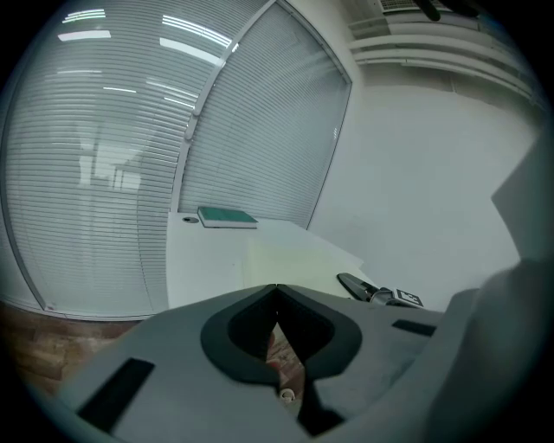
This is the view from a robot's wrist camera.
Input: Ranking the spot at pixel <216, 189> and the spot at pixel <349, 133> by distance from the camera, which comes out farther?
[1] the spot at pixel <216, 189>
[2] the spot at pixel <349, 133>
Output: [2] the spot at pixel <349, 133>
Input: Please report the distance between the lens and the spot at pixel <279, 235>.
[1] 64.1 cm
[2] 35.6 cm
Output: [1] 64.1 cm
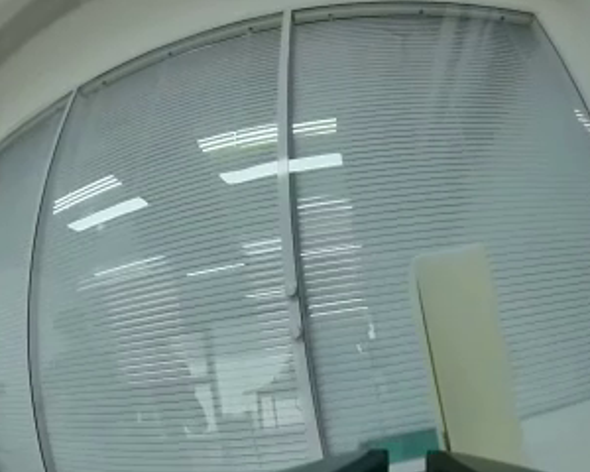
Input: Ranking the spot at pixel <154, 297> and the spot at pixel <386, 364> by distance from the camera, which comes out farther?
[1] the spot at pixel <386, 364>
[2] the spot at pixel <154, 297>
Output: [2] the spot at pixel <154, 297>
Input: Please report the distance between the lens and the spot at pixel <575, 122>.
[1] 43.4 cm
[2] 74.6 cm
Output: [2] 74.6 cm
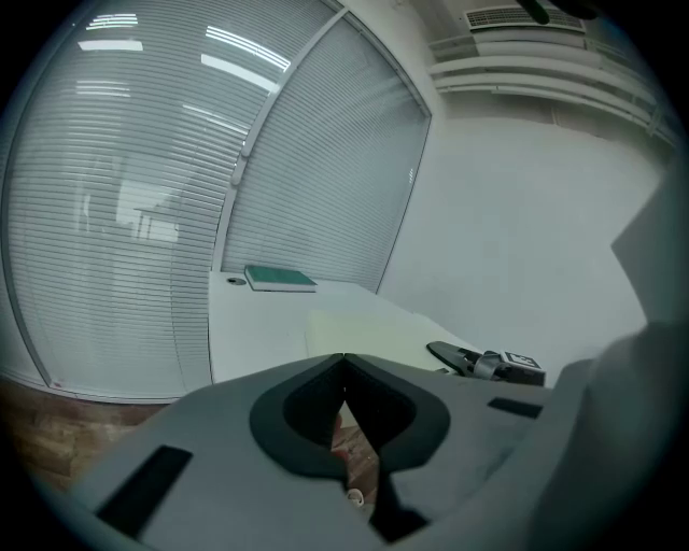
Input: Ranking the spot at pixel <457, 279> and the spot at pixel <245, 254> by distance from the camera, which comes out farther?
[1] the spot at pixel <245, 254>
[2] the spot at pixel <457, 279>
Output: [2] the spot at pixel <457, 279>
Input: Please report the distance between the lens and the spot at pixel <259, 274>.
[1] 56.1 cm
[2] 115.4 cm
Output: [1] 56.1 cm
